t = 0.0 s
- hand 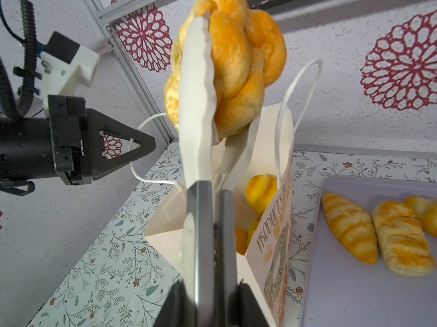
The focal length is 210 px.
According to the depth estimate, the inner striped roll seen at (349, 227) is 14.4 inches from the camera.
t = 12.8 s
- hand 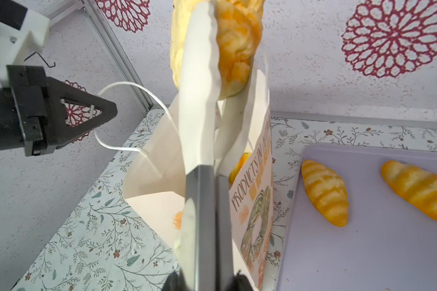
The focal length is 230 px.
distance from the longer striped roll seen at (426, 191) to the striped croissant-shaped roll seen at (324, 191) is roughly 5.8 inches
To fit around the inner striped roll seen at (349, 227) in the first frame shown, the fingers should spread 2.7 inches.
